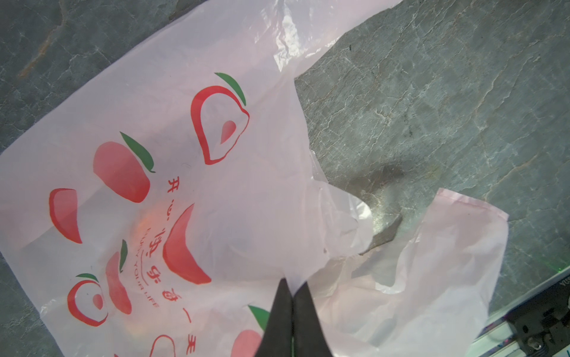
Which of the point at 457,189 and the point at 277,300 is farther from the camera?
the point at 457,189

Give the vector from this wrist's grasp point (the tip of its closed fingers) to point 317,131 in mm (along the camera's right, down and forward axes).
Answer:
(36, -99, 138)

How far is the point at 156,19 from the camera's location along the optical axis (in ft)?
0.71

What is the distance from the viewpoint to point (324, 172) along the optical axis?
0.23 m

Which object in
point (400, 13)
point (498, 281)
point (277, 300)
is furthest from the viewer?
point (498, 281)

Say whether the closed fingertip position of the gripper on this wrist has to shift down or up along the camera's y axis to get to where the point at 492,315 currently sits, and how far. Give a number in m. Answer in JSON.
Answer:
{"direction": "down", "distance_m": 0.112}

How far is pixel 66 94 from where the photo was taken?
0.22 m

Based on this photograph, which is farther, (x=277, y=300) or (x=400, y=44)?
(x=400, y=44)

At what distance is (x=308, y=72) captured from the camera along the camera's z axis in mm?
227

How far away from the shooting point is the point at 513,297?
0.822 ft

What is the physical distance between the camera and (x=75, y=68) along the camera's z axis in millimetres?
219

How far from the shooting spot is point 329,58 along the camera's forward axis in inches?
8.91

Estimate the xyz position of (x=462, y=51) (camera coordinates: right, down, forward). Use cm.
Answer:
(20.2, -13.5, 23.1)

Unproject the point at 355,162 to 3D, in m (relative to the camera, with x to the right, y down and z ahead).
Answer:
(0.080, -0.015, 0.236)

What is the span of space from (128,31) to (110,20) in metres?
0.02

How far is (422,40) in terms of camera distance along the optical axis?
22.9 centimetres

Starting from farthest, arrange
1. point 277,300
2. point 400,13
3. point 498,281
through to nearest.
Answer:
point 498,281 > point 400,13 > point 277,300

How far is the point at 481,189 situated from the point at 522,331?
174 mm

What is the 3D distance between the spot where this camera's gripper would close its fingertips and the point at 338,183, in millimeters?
161

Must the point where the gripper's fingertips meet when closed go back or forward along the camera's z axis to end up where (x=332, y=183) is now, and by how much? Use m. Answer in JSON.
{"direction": "forward", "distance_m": 0.142}

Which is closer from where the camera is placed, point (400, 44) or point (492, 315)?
point (400, 44)

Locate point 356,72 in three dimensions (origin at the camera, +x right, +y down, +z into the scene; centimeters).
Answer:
(8.0, -11.1, 22.9)

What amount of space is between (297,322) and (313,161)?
17.8 centimetres

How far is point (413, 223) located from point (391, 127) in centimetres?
11.1

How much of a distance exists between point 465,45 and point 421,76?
0.200ft

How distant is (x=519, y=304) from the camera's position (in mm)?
251

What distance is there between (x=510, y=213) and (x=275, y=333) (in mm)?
331
